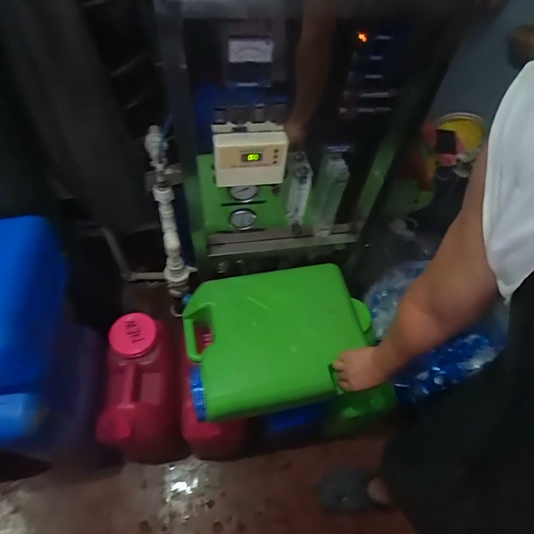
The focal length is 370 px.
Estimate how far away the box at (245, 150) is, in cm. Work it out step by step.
Edges: (213, 154), (287, 154)
Real span ≈ 14.1 cm
Span in the image = 287 - 213 = 74 px
Depth = focal length · real span / span in the image = 370 · 14.1 / 74 = 70.5 cm
